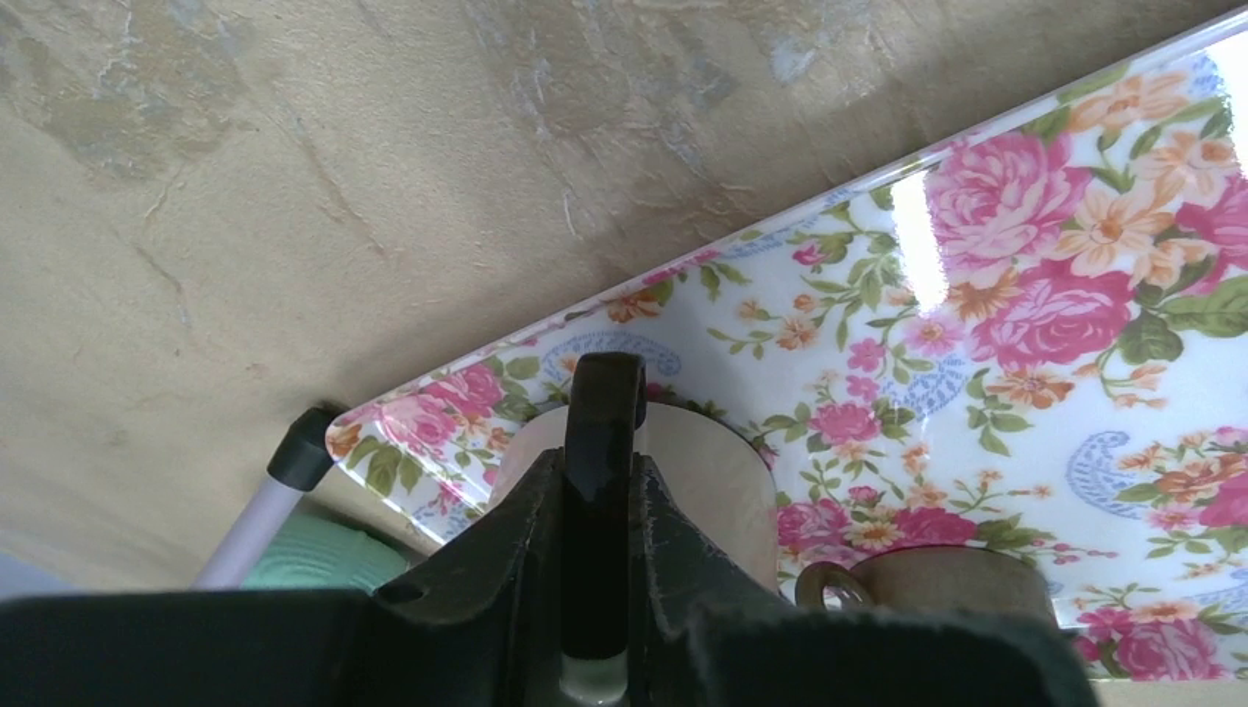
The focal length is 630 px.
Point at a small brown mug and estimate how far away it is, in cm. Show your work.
Pixel: (920, 578)
Endpoints: (802, 571), (1046, 588)
Size in pixels = √((1046 − 802)² + (588 − 571)²) = 245 px
Real size ≈ 7.8 cm
Depth = focal length × real size / size in pixels = 630 × 7.8 / 245 = 20.1 cm
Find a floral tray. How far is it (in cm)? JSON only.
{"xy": [960, 339], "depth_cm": 14.6}
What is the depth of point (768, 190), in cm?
13.5
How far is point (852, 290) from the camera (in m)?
0.14
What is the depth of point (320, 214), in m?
0.17
